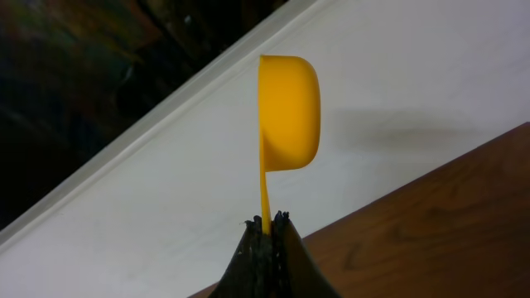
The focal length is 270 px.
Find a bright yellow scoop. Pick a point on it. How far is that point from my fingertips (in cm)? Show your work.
Where the fingertips would meet: pixel (261, 246), depth ≈ 9.5 cm
Bright yellow scoop: pixel (287, 81), depth ≈ 11.1 cm
Forward = object depth - fingertip depth = 11.1 - 9.5 = 1.6 cm
Right of the fingertips ≈ 1.1 cm
Down from the fingertips ≈ -6.2 cm
Total distance = √(forward² + right² + down²) = √(1.6² + 1.1² + (-6.2)²) = 6.5 cm
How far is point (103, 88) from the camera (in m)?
1.678
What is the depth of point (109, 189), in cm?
46.4
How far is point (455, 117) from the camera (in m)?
0.442
